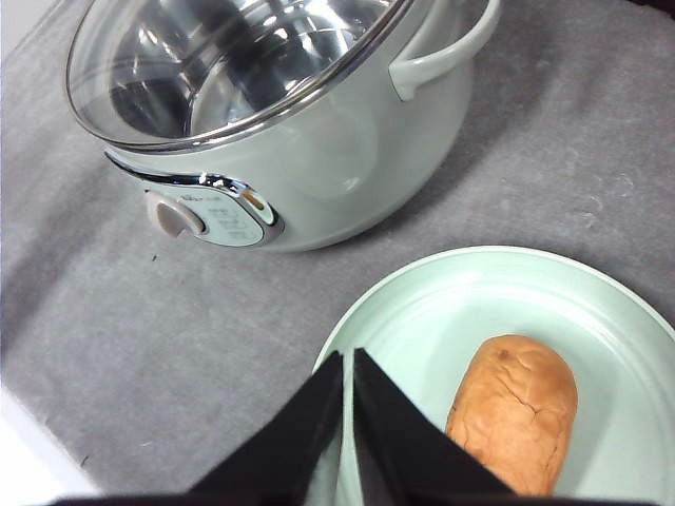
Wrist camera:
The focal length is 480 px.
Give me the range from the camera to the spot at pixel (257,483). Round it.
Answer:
7 centimetres
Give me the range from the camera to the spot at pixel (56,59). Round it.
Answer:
62 centimetres
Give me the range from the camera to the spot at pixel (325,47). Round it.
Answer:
39 centimetres
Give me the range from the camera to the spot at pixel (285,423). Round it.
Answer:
9 centimetres
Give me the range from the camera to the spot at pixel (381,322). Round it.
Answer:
29 centimetres
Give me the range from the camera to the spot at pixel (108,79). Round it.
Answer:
32 centimetres
